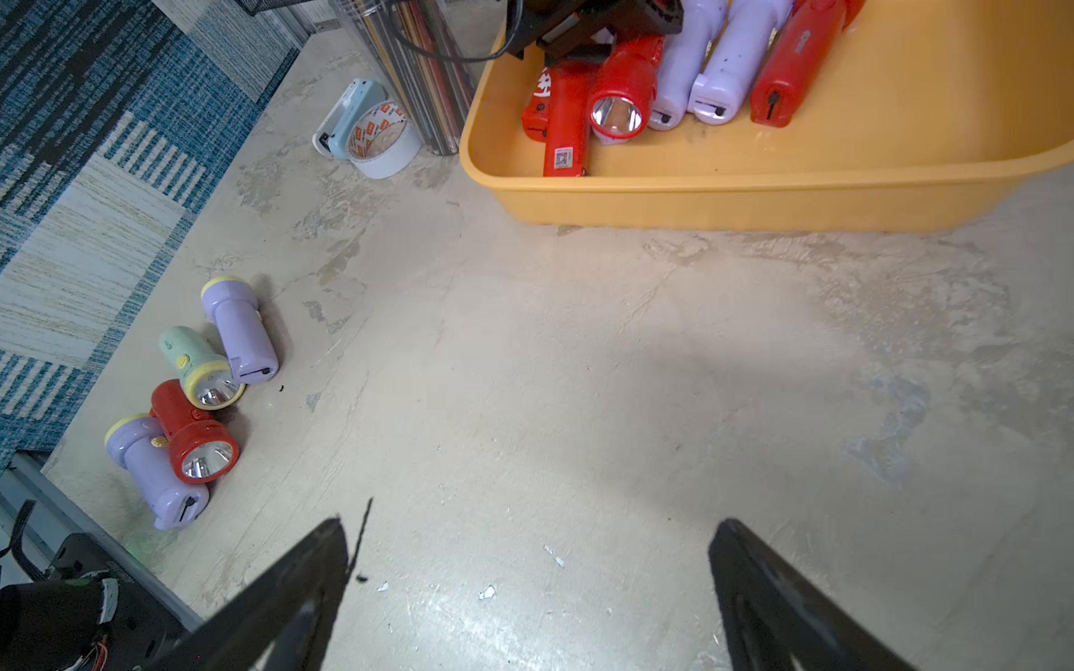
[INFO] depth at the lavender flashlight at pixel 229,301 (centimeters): 39
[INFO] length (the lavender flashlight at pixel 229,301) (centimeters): 12
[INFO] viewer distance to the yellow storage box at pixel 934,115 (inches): 10
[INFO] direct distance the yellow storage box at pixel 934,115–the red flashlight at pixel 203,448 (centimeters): 62
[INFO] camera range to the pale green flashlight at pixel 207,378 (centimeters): 36
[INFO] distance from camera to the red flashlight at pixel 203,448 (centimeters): 33
